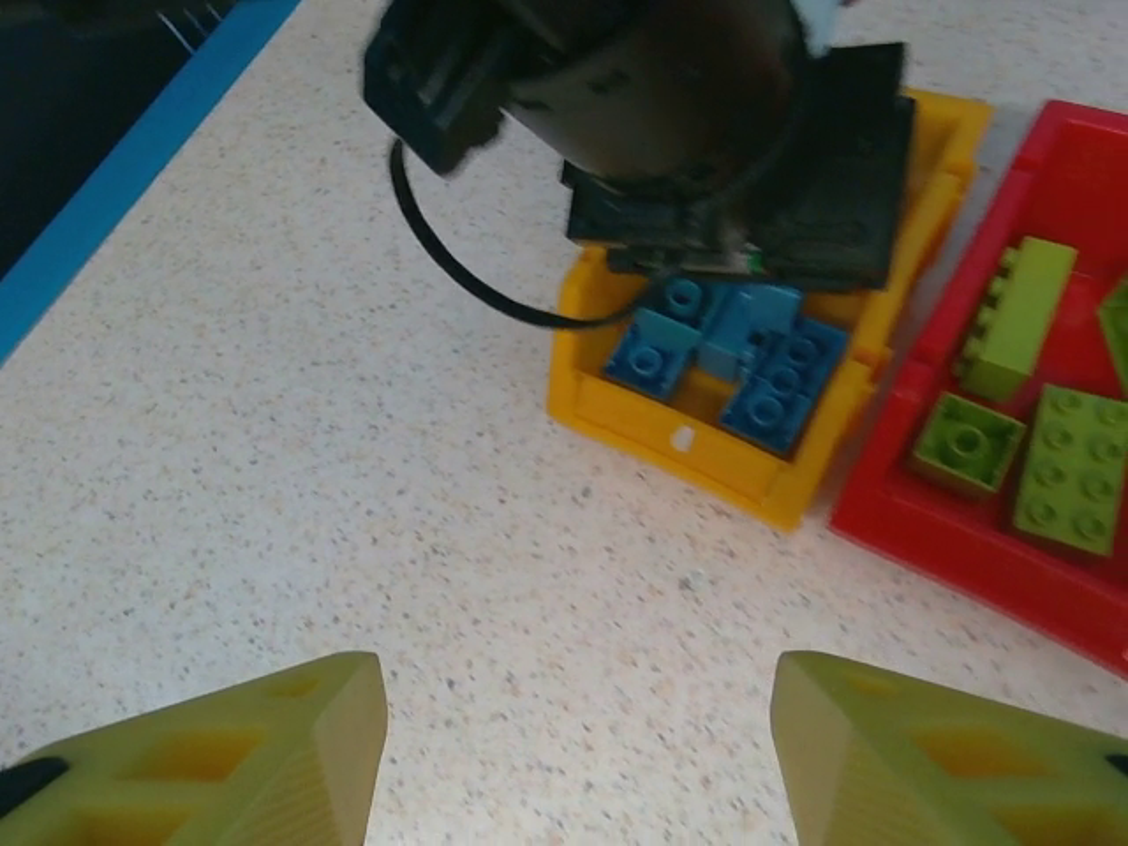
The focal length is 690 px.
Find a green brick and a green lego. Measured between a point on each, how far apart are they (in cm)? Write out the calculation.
Green brick: pixel (1070, 492), depth: about 25.9 cm
Green lego: pixel (964, 450), depth: about 27.8 cm
Offset in the image plane: about 3.4 cm
Depth offset = 27.8 - 25.9 = 1.9 cm
Distance = sqrt(offset in the image plane^2 + depth offset^2) = sqrt(3.4^2 + 1.9^2) = 3.9 cm
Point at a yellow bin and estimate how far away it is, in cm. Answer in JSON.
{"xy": [675, 436], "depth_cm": 28.4}
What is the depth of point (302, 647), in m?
0.33
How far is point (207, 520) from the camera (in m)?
0.37
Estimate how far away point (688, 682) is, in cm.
28.5
